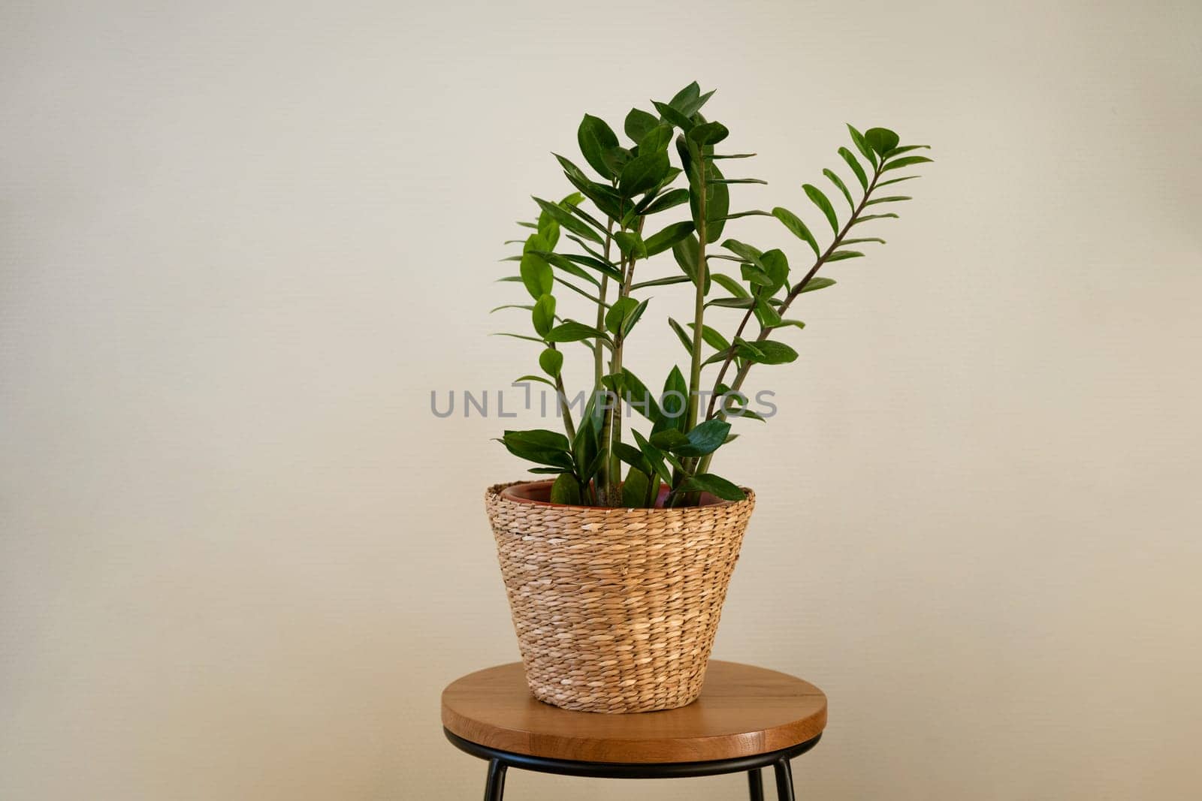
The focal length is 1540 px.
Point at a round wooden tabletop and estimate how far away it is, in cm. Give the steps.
Pixel: (641, 735)
Endpoints: (442, 721), (825, 717)
Span in the image = sqrt((825 - 442)**2 + (721 - 717)**2) = 383 px
Physical span ~ 31.4 cm
Depth = focal length * physical span / span in the image = 1540 * 31.4 / 383 = 126.3 cm
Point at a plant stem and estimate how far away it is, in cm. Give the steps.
Pixel: (695, 329)
Endpoints: (685, 504), (705, 154)
Span in the image = sqrt((705 - 685)**2 + (504 - 154)**2) = 351 px
Physical span ~ 30.4 cm
Depth = focal length * physical span / span in the image = 1540 * 30.4 / 351 = 133.4 cm
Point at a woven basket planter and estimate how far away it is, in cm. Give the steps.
Pixel: (614, 597)
Endpoints: (502, 576), (720, 614)
Span in the image = sqrt((720 - 502)**2 + (614 - 576)**2) = 221 px
Physical span ~ 18.4 cm
Depth = focal length * physical span / span in the image = 1540 * 18.4 / 221 = 128.2 cm
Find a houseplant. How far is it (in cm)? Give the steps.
Pixel: (654, 486)
Endpoints: (572, 708), (712, 92)
Span in the image = sqrt((712 - 572)**2 + (708 - 92)**2) = 632 px
Physical span ~ 53.4 cm
Depth = focal length * physical span / span in the image = 1540 * 53.4 / 632 = 130.1 cm
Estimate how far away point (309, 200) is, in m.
1.832
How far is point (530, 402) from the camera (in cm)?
184.1
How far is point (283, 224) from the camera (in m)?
1.830
